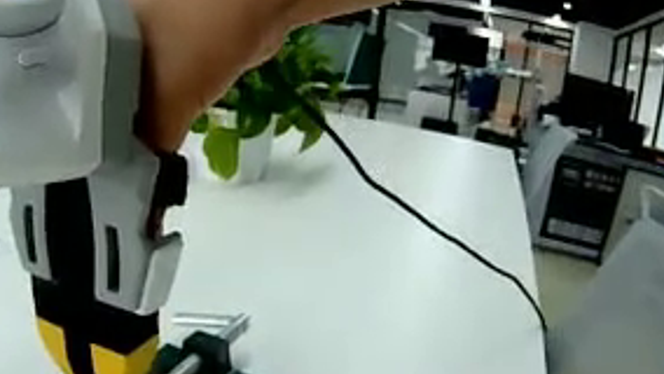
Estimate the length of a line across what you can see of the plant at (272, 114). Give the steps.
Real size ~ 26.8 cm
Edge pixels: (214, 168), (330, 63)
Size in pixels = sqrt((330 - 214)**2 + (168 - 63)**2) = 156 px
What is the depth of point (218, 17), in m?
0.156
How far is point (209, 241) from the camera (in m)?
0.602
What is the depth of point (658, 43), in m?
4.014
